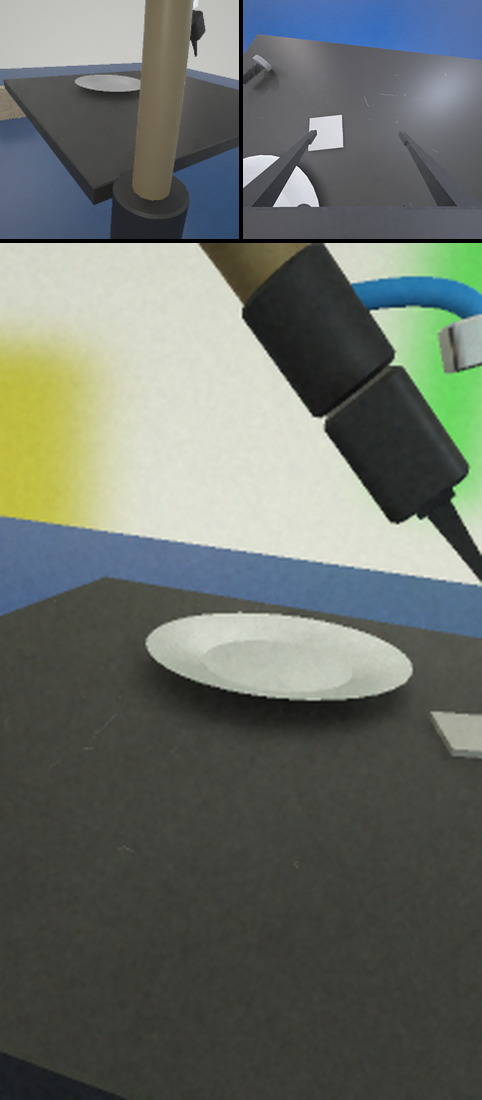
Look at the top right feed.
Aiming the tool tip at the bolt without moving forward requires 238 mm to the left and 55 mm up.
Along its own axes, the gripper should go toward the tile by 65 mm to the left and 62 mm down.
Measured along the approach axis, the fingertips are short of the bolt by 210 mm.
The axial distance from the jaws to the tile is 112 mm.
